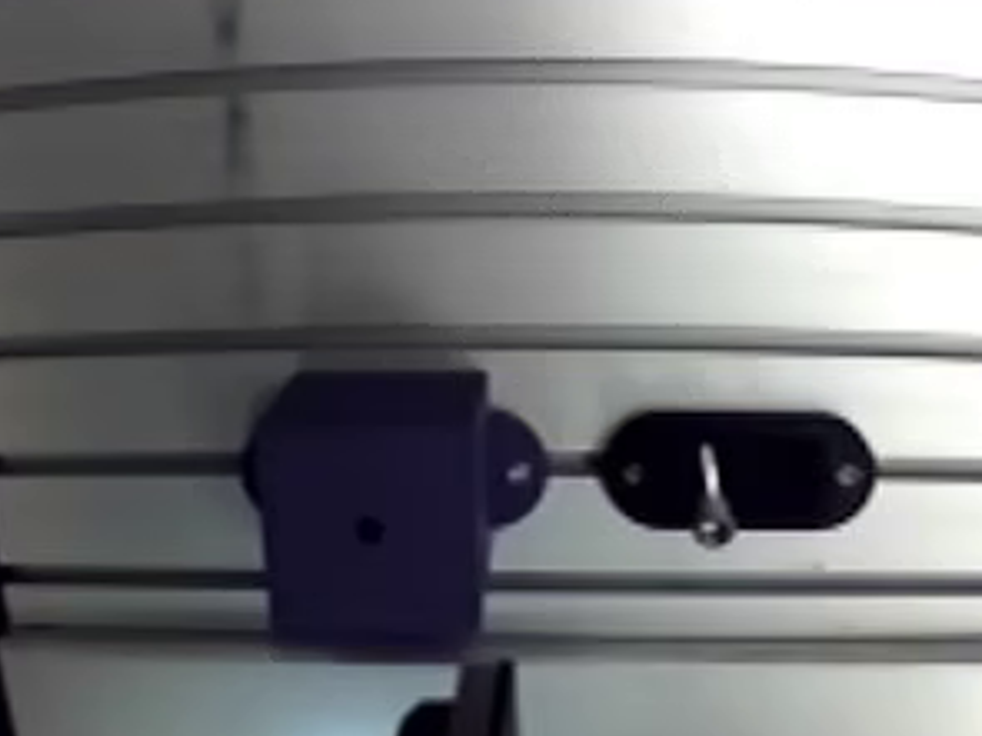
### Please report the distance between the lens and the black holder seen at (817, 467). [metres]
The depth is 0.478m.

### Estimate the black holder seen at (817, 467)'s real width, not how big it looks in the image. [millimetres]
Approximately 44mm.

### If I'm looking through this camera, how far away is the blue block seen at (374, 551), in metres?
That's 0.431m.

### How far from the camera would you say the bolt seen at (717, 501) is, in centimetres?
Approximately 45.4cm.

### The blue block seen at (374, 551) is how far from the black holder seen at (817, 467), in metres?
Roughly 0.168m.

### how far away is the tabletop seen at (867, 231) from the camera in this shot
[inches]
Looks like 18.1in.

